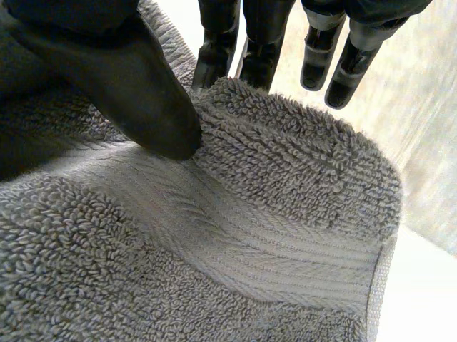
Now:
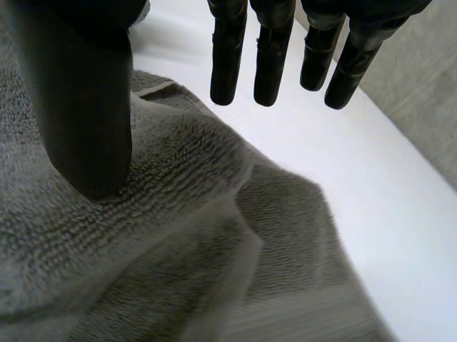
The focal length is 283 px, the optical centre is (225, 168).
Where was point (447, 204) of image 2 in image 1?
out of view
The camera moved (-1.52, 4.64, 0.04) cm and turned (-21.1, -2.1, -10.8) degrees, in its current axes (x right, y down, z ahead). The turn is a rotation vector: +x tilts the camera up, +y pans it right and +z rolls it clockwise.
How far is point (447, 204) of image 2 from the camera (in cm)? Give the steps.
Match in image 1: out of view, so can't triangulate
Depth by eye ≈ 44.0 cm
